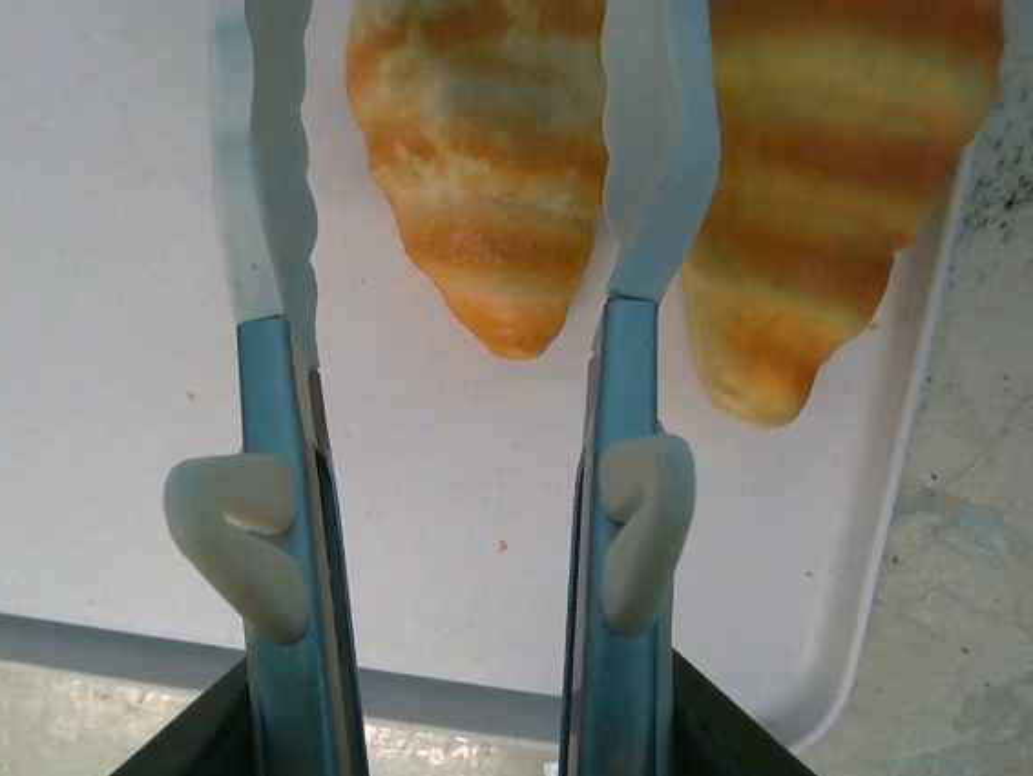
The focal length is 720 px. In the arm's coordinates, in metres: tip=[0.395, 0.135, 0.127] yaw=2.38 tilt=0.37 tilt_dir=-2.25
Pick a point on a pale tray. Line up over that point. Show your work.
Pale tray: at (48, 329)
Spot straight below the gripper: (474, 502)
Error right in the image ≈ -0.125 m
Error up in the image ≈ 0.052 m
Image right, in the arm's axes = (cos(yaw), sin(yaw)) = (cos(2.38), sin(2.38)) = (-0.724, 0.690)
Image up, in the arm's axes = (-sin(yaw), cos(yaw)) = (-0.690, -0.724)
Move = error right × image right + error up × image up = -0.125 × (-0.724, 0.690) + 0.052 × (-0.690, -0.724) = (0.055, -0.124) m
New position = tip + move = (0.395, 0.135) + (0.055, -0.124) = (0.450, 0.011) m
Distance to move = √(0.055² + (-0.124)²) = 0.136 m
Lined up before the move (within 0.02 m)? 0.136 ≥ 0.02, so no
